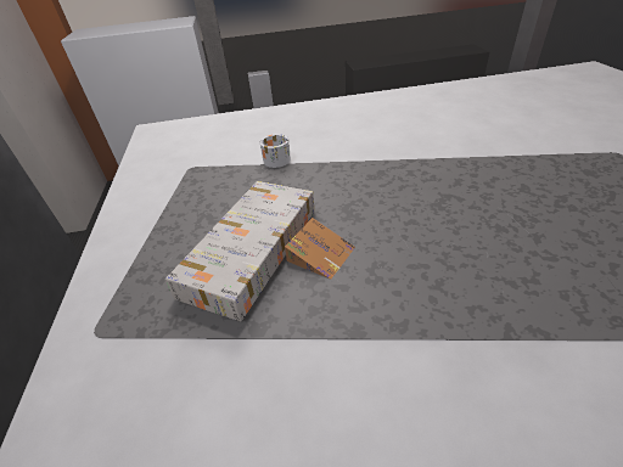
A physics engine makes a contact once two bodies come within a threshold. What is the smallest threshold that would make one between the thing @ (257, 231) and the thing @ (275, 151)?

Approximately 8 centimeters

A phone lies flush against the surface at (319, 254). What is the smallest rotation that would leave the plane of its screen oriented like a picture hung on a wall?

Approximately 68 degrees

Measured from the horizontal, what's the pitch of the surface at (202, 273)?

Approximately 0 degrees

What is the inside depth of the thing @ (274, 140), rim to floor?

Approximately 3 centimeters

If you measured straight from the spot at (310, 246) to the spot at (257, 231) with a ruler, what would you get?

Approximately 6 centimeters

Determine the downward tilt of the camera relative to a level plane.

Approximately 40 degrees

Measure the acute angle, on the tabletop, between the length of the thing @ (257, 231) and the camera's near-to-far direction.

Approximately 26 degrees

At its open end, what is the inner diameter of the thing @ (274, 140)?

Approximately 4 centimeters

